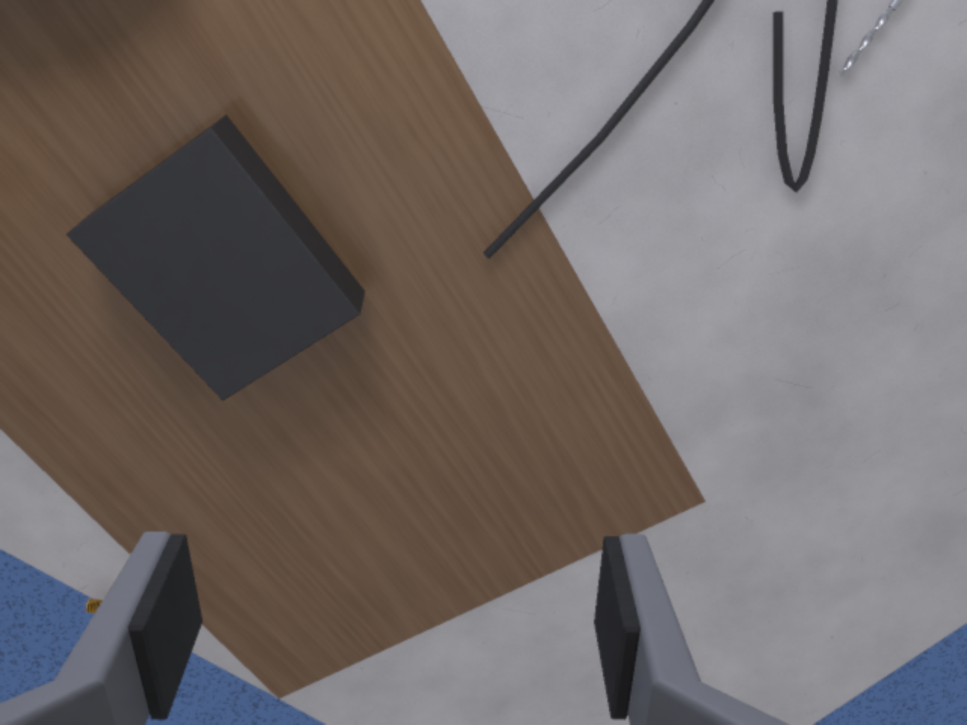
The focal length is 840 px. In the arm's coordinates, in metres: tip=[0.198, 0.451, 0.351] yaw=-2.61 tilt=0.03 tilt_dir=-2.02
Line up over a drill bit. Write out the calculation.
Drill bit: pixel (871, 35)
Going straight down, the gripper lands at: (427, 161)
Error right in the picture ≈ 0.181 m
Error up in the picture ≈ 0.054 m
Picture right, in the arm's axes = (cos(yaw), sin(yaw)) = (cos(-2.61), sin(-2.61)) = (-0.862, -0.507)
Picture up, in the arm's axes = (-sin(yaw), cos(yaw)) = (0.507, -0.862)
Move = error right × picture right + error up × picture up = 0.181 × (-0.862, -0.507) + 0.054 × (0.507, -0.862) = (-0.129, -0.138) m
Goal = tip + move = (0.198, 0.451) + (-0.129, -0.138) = (0.069, 0.313) m
Distance to move = √((-0.129)² + (-0.138)²) = 0.189 m
Lined up to begin with (within 0.02 m)? 0.189 ≥ 0.02, so no
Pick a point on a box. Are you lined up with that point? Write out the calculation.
Box: pixel (221, 260)
Going straight down, the gripper lands at: (427, 161)
Error right in the picture ≈ -0.087 m
Error up in the picture ≈ -0.035 m
Picture right, in the arm's axes = (cos(yaw), sin(yaw)) = (cos(-2.61), sin(-2.61)) = (-0.862, -0.507)
Picture up, in the arm's axes = (-sin(yaw), cos(yaw)) = (0.507, -0.862)
Move = error right × picture right + error up × picture up = -0.087 × (-0.862, -0.507) + (-0.035) × (0.507, -0.862) = (0.057, 0.074) m
Goal = tip + move = (0.198, 0.451) + (0.057, 0.074) = (0.255, 0.525) m
Distance to move = √(0.057² + 0.074²) = 0.093 m
Lined up (within 0.02 m)? 0.093 ≥ 0.02, so no
